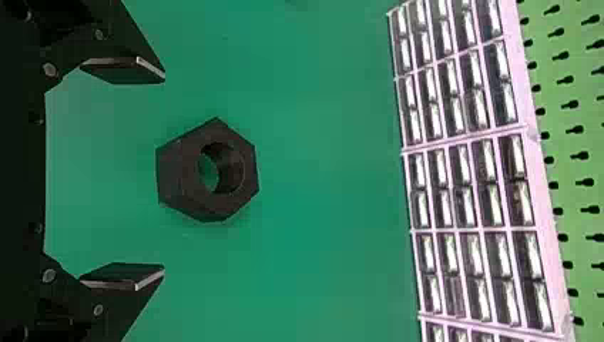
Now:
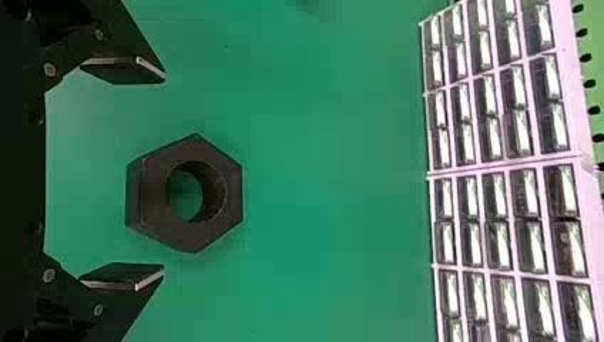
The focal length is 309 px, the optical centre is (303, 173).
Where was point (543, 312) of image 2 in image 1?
[502, 258]
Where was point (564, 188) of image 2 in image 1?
[515, 154]
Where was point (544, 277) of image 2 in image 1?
[502, 229]
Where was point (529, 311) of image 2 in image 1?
[491, 259]
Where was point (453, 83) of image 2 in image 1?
[420, 68]
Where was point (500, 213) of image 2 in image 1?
[465, 179]
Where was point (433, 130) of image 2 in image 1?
[405, 110]
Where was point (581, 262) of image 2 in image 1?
[529, 213]
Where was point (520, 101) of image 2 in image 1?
[477, 82]
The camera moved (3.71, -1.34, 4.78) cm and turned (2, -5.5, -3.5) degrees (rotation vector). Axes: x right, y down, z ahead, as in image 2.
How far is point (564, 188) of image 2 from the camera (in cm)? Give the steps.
Same point in image 1: (515, 154)
Lens distortion: small
Corrected for the turn = (515, 154) rotated by (-2, 5.5, 3.5) degrees = (562, 179)
Disparity in y = 179 − 188 = -9 px, too small to triangulate
Depth ≈ 42.4 cm
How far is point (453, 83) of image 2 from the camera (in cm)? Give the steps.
Same point in image 1: (420, 68)
Lens distortion: small
Corrected for the turn = (420, 68) rotated by (-2, 5.5, 3.5) degrees = (460, 84)
Disparity in x = 460 − 453 = 7 px, too small to triangulate
Depth ≈ 56.8 cm
